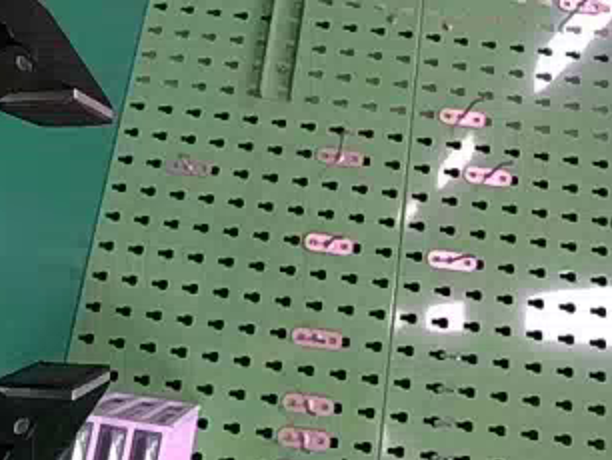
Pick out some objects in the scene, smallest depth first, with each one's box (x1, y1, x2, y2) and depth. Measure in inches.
pink pegboard hook: [278, 426, 332, 452], 25.6 in
pink pegboard hook: [282, 392, 336, 416], 26.0 in
pink pegboard hook: [292, 328, 344, 350], 26.8 in
pink pegboard hook: [428, 250, 482, 272], 27.5 in
pink pegboard hook: [304, 232, 358, 256], 27.5 in
pink pegboard hook: [464, 166, 514, 188], 28.4 in
pink pegboard hook: [318, 148, 366, 168], 28.6 in
pink pegboard hook: [166, 154, 214, 178], 28.7 in
pink pegboard hook: [440, 108, 488, 128], 29.1 in

